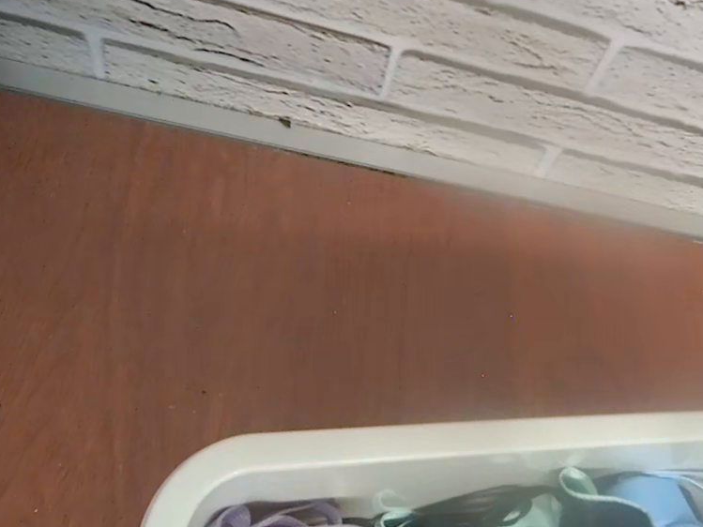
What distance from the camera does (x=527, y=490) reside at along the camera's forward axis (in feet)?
0.89

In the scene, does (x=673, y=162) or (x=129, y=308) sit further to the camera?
(x=673, y=162)

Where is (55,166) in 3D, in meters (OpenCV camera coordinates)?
(-0.169, -0.052, 0.414)

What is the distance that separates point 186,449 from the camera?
13.79 inches

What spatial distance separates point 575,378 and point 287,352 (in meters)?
0.19

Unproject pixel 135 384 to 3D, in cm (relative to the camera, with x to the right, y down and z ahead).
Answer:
(-11.1, 6.2, 36.2)

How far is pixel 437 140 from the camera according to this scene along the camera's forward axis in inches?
18.76

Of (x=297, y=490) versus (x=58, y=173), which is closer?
(x=297, y=490)

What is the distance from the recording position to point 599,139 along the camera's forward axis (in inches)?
17.95

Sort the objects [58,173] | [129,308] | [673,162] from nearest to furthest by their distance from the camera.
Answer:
[129,308] → [58,173] → [673,162]

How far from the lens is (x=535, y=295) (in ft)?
1.39

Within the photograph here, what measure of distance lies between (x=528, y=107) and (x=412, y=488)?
28.6cm

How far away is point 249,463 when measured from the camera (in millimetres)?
206

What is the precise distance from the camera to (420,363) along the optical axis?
0.39 meters

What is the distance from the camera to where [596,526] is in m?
0.24

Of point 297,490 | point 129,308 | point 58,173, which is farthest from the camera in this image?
point 58,173

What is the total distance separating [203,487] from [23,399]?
19.1 cm

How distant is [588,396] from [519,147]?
0.605ft

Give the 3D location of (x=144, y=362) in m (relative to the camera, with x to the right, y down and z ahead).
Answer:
(-0.109, 0.052, 0.368)

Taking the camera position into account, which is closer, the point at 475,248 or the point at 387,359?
the point at 387,359

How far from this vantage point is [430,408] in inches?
14.84

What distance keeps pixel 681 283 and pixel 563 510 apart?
26.0 cm

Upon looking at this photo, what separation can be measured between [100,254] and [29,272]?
35mm
